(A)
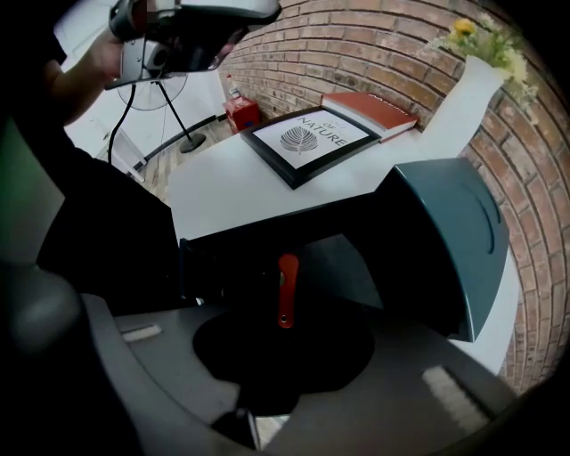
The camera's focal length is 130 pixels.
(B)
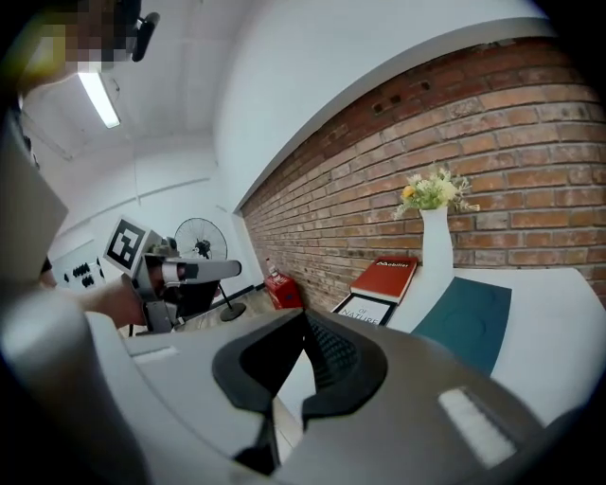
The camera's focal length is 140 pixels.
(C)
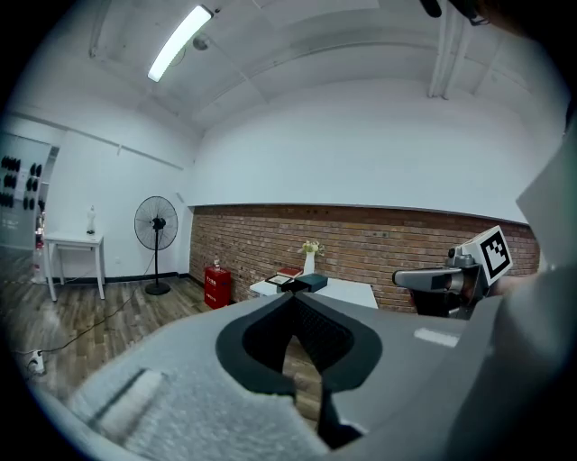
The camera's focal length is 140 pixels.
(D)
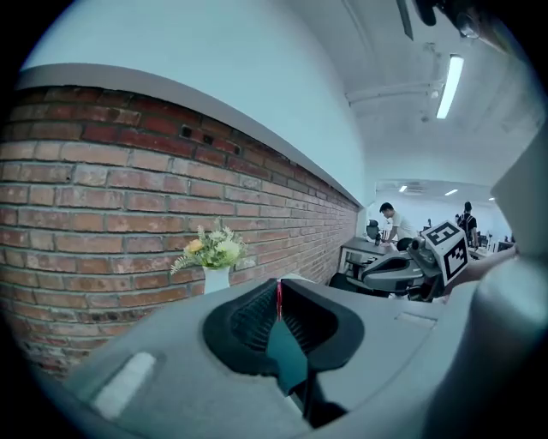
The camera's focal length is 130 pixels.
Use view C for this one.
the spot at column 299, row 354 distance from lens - 1047 millimetres
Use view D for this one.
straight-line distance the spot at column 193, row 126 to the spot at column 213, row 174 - 179 millimetres
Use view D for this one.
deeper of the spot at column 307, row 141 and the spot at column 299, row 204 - the spot at column 299, row 204
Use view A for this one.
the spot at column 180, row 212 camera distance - 152 millimetres
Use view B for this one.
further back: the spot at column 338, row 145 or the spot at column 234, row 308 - the spot at column 234, row 308
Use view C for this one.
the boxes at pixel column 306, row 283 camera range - 866 millimetres
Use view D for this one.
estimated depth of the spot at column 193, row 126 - 331 millimetres
